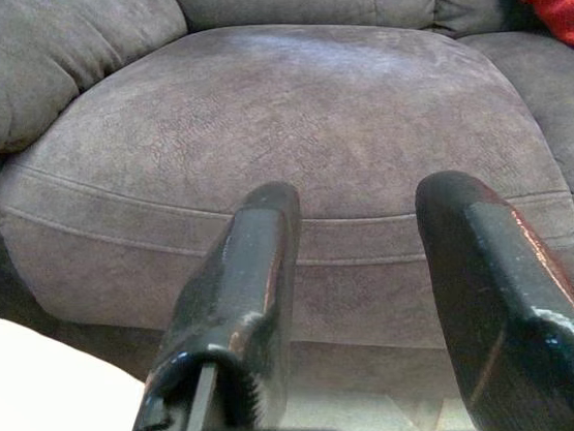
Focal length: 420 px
<question>How far is point (375, 254) from where the picture was taken? Give it in centimeters. Tell me briefly.</question>
<answer>Somewhere near 36.3 cm.</answer>
<question>Do you think point (483, 270) or point (362, 338) is closer to the camera? Tell me briefly.</question>
<answer>Point (483, 270) is the nearer one.</answer>
<question>From where this photo was taken, how far away is point (529, 95)? Give it in centimeters. Tell me briefly.</question>
<answer>45.4 cm.</answer>
<question>What's the distance to point (41, 99) from the camera position? Give it in centimeters. Tell me briefly.</question>
<answer>About 38.6 cm from the camera.</answer>
<question>From the camera, how far is point (542, 113)? Give it in centimeters. Tell me briefly.</question>
<answer>I'd estimate 42.4 cm.</answer>
<question>Work out how far point (51, 208) is from the camera's viewpoint. Give it in centimeters. Tell me briefly.</question>
<answer>36.8 cm.</answer>
<question>Can you measure point (529, 95) to point (41, 99)? Give it in centimeters. Tell me briefly.</question>
<answer>Straight line: 49.8 cm.</answer>
<question>Estimate the distance that separates point (483, 270) and point (542, 113). Give it in centimeters. Tell me briefly.</question>
<answer>44.6 cm or so.</answer>
